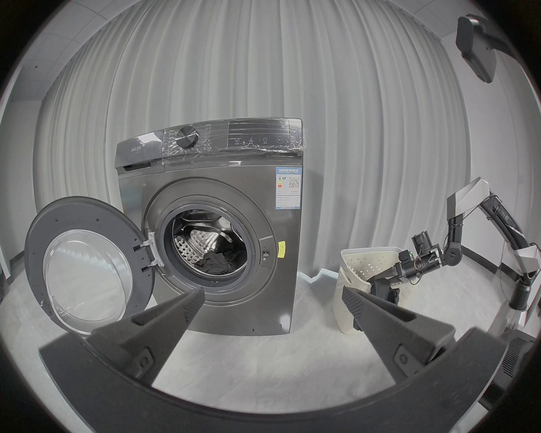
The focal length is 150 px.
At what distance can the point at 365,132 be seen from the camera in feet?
2.277

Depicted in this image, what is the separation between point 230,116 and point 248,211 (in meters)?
0.715

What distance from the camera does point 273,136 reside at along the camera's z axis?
0.338 metres

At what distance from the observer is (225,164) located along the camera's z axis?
1.162 feet

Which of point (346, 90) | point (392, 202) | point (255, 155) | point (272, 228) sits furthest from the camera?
point (392, 202)

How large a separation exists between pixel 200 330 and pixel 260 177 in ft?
2.446

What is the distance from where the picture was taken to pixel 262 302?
49.2cm

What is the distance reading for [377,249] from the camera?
66.2 centimetres

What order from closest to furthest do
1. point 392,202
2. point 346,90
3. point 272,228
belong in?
point 272,228 → point 346,90 → point 392,202

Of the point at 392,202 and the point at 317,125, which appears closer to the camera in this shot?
the point at 317,125

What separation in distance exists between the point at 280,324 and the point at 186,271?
0.446 m

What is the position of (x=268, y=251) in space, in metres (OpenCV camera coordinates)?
(-0.006, 0.109, 0.439)

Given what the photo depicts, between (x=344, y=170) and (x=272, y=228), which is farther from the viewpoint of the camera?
(x=344, y=170)

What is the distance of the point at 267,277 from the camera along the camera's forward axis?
46.4 cm

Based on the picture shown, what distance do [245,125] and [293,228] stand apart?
1.005ft

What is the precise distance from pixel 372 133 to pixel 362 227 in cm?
60.8

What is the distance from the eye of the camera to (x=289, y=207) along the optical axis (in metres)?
0.395

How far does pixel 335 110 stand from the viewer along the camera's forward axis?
2.307ft

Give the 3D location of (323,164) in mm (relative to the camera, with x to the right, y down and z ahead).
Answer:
(297, -285, 754)

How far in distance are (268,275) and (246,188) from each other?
28.9cm

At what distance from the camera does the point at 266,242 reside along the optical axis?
0.430 metres

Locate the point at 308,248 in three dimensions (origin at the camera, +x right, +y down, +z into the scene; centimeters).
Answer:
(25.6, 21.5, 93.6)

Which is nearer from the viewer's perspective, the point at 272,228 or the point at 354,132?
the point at 272,228
